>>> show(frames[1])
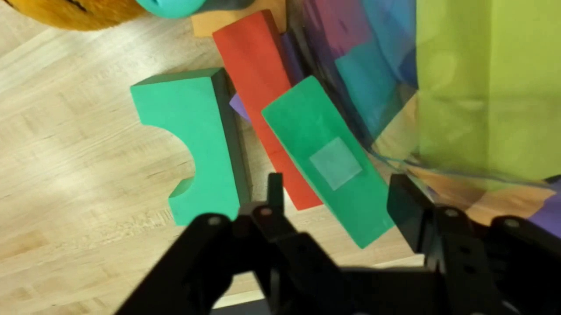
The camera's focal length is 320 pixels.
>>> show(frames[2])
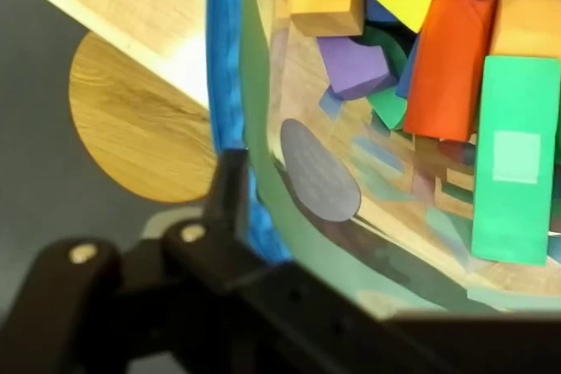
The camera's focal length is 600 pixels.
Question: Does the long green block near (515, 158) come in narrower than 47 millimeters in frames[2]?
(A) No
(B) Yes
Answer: (B) Yes

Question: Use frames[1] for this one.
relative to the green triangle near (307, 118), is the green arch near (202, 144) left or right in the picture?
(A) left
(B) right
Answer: (A) left

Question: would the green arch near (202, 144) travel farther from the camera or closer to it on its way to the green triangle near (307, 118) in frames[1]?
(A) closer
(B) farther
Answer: (A) closer

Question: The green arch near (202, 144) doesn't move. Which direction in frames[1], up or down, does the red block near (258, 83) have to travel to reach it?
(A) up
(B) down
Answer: (B) down

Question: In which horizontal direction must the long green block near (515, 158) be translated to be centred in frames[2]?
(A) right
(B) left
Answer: (B) left

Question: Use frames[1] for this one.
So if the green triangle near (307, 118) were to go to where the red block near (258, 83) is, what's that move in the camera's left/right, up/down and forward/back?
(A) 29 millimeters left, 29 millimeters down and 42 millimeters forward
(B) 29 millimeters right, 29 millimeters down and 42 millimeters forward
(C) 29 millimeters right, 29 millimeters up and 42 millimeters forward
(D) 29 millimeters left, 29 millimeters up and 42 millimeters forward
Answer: (D) 29 millimeters left, 29 millimeters up and 42 millimeters forward

